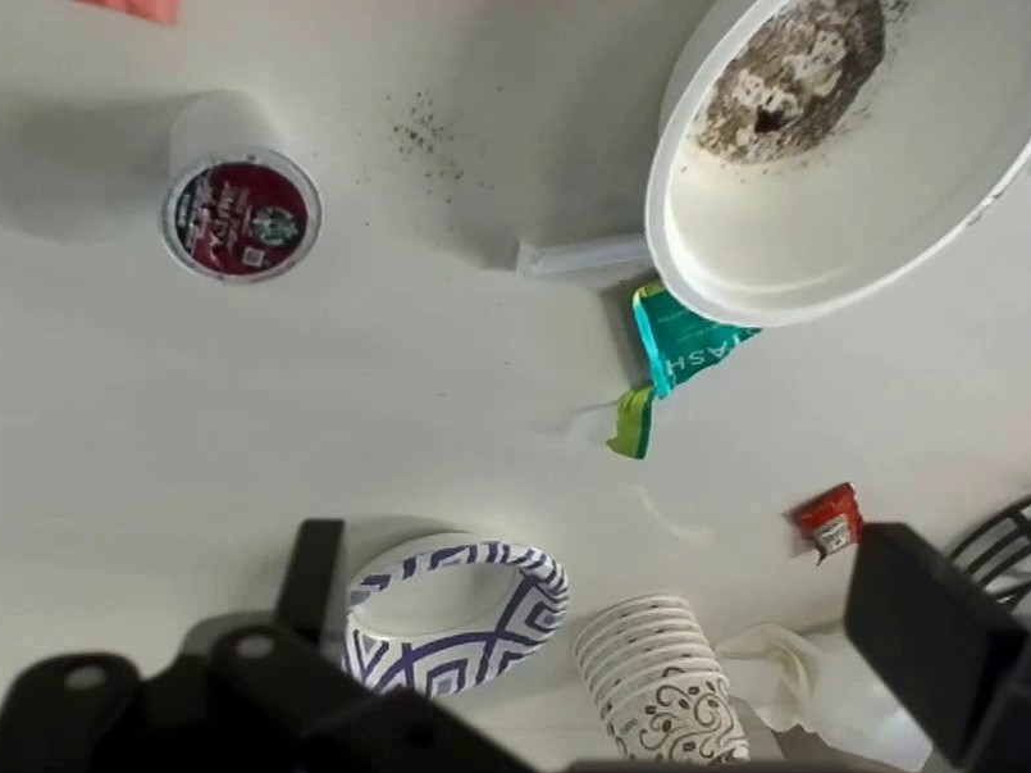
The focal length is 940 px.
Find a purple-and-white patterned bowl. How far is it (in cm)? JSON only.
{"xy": [477, 655], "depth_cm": 58.4}
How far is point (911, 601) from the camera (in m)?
0.14
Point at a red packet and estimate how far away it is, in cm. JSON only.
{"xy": [831, 519], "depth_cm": 58.8}
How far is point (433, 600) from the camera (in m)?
0.56
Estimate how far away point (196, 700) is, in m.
0.11
